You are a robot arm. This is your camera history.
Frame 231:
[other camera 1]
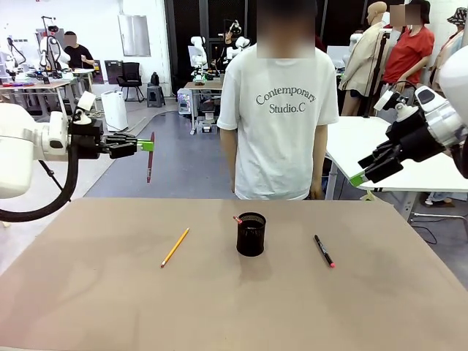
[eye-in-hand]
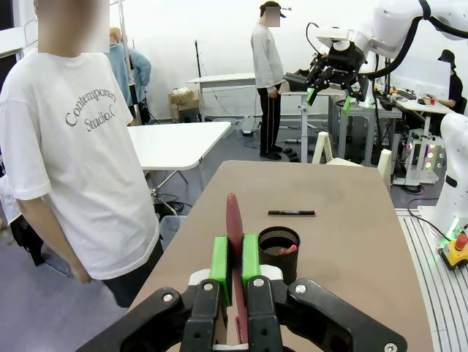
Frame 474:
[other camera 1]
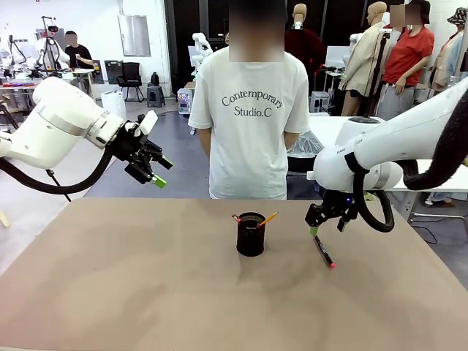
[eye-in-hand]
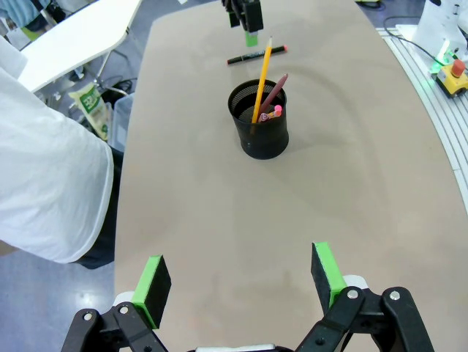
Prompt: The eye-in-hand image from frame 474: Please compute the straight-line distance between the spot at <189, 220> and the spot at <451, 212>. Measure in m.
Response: roughly 0.433 m

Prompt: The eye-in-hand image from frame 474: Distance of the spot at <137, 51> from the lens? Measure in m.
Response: roughly 2.250 m

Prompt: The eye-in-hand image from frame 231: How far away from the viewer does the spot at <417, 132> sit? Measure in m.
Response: roughly 2.116 m

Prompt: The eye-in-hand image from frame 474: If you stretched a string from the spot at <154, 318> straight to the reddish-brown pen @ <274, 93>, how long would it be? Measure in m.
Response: roughly 0.312 m

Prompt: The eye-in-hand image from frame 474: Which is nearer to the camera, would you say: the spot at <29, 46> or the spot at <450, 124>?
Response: the spot at <450, 124>

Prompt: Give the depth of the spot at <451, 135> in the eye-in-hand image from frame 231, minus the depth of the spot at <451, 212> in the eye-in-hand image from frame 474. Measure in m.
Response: 0.286 m

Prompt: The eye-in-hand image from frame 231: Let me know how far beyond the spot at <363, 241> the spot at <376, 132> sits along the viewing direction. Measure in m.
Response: roughly 1.979 m

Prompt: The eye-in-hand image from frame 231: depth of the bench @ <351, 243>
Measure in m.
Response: roughly 0.592 m

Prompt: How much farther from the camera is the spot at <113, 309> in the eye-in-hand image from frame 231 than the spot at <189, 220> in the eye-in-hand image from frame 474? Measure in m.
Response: 1.075 m

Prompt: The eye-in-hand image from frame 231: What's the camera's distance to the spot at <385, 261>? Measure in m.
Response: roughly 0.522 m

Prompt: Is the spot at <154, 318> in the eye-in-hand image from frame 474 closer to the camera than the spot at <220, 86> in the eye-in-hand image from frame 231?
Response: yes

